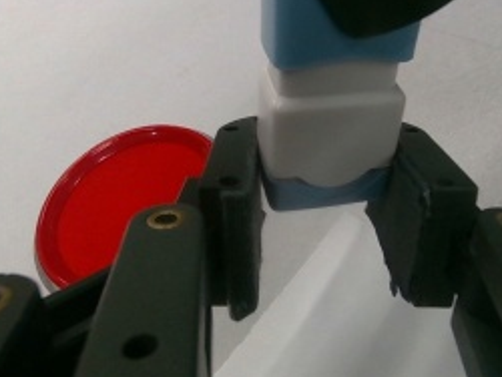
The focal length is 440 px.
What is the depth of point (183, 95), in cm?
21.3
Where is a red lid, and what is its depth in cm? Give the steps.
Location: (129, 175)
Endpoints: (38, 264), (180, 127)
Apparent size = sqrt((180 - 38)^2 + (264 - 127)^2) = 197 px
True size: about 7.2 cm
Depth = focal length * true size / apparent size = 440 * 7.2 / 197 = 16.1 cm
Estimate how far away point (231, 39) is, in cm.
23.2
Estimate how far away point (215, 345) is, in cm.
14.1
